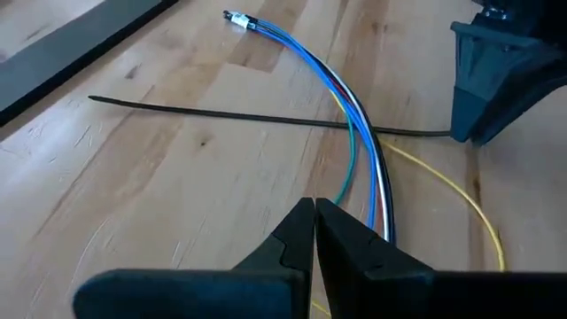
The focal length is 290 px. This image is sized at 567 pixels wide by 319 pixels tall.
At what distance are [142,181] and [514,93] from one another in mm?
262

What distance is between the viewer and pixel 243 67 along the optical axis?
26.3 centimetres

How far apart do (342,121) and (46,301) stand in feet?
0.73

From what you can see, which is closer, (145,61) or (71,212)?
(71,212)

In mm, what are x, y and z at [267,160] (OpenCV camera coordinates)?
(-13, -1, 212)

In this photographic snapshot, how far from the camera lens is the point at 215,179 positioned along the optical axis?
20.1 cm

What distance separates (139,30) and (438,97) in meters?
0.29

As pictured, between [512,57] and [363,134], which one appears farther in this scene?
[363,134]

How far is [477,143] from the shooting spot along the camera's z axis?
0.22 meters

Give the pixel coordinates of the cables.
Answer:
(359, 125)

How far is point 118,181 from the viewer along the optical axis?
0.20 metres

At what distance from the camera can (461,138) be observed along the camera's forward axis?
0.676 feet

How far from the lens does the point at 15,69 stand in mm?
238

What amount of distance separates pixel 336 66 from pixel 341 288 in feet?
0.77

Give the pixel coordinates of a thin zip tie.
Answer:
[222, 113]

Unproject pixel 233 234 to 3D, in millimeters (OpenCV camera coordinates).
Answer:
(-33, 46, 181)

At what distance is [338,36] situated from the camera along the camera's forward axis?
0.29 meters

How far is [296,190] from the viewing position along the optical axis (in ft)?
0.66

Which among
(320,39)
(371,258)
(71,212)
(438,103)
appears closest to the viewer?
(371,258)
